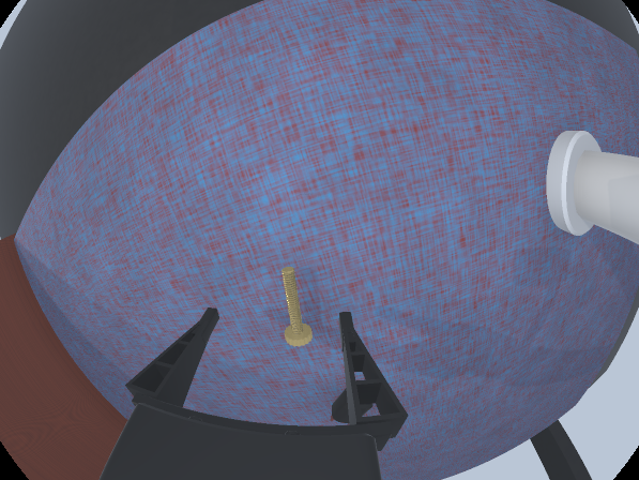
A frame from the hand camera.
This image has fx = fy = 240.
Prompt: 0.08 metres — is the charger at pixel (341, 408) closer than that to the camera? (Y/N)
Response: N.

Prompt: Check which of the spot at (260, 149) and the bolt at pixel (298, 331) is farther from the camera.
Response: bolt at pixel (298, 331)

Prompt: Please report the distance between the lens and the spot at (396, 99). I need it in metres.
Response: 0.115

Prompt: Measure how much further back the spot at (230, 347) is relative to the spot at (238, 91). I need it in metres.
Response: 0.062

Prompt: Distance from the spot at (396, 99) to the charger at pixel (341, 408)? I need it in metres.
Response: 0.236

